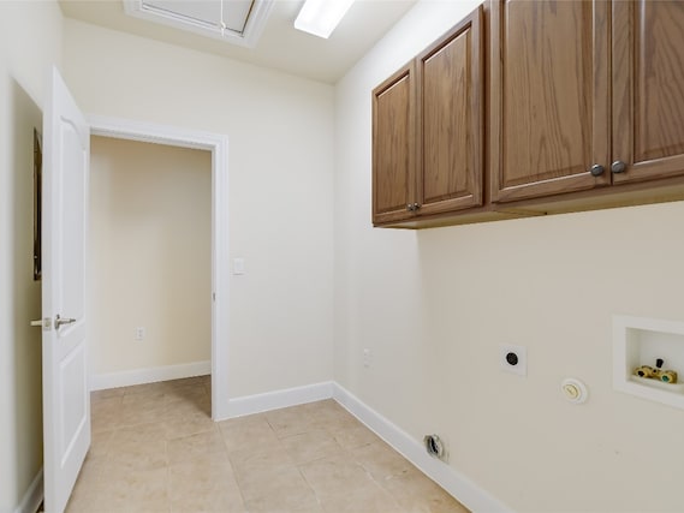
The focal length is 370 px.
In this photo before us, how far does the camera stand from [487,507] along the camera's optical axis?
5.52ft

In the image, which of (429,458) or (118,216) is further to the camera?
(118,216)

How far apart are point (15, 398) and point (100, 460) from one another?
2.69ft

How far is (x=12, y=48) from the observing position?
1561 mm

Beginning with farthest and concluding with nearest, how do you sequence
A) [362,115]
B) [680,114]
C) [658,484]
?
[362,115] > [658,484] > [680,114]

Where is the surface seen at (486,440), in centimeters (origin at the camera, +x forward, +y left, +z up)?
(171, -68, -86)

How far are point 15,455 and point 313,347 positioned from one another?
1909mm

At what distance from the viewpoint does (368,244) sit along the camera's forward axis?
266 centimetres

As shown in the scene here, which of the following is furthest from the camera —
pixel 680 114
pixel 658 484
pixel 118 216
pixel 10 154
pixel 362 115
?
pixel 118 216

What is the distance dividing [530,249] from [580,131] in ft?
1.92

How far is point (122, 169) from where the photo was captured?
3.48 metres

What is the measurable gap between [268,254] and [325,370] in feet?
3.65

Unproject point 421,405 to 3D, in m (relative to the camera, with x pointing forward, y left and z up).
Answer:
(2.12, -0.46, -0.86)

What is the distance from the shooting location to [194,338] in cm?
377

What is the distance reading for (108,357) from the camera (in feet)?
11.2

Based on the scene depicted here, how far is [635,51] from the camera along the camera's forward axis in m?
0.89

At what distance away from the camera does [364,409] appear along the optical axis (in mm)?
2669

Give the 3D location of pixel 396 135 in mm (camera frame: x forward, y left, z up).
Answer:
(1818, -269, 604)

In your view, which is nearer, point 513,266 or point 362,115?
point 513,266

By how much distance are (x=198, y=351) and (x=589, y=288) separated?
353cm

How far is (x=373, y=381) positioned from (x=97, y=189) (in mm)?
3015

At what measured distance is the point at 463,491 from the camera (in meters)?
1.80

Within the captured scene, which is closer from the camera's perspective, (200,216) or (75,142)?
(75,142)
